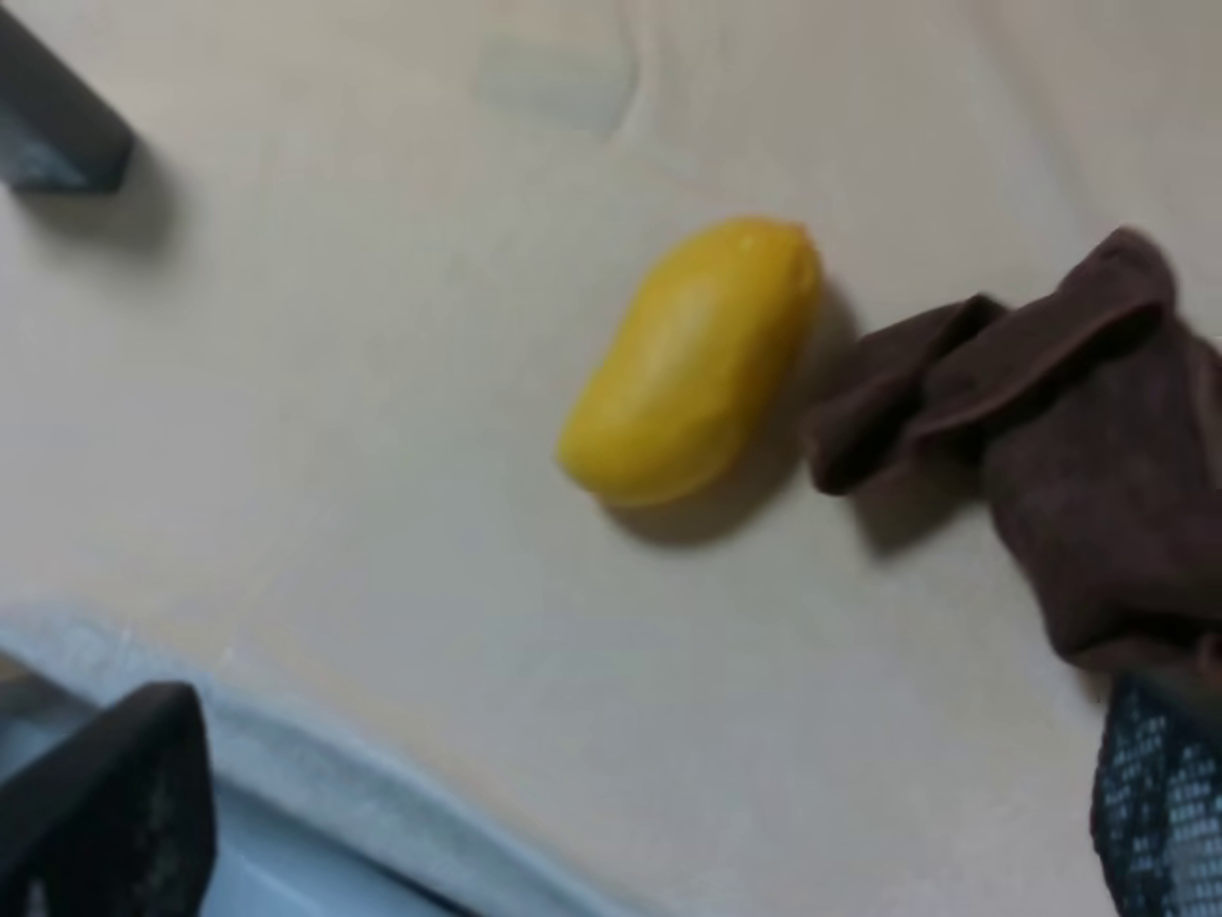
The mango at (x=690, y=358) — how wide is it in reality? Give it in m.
0.061 metres.

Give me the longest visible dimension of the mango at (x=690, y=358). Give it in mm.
116 millimetres.

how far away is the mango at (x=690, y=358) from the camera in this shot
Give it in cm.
39.3 centimetres.

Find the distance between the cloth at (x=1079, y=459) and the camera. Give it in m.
0.360 metres.

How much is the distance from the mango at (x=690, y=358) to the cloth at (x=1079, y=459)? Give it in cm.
12.7 centimetres.

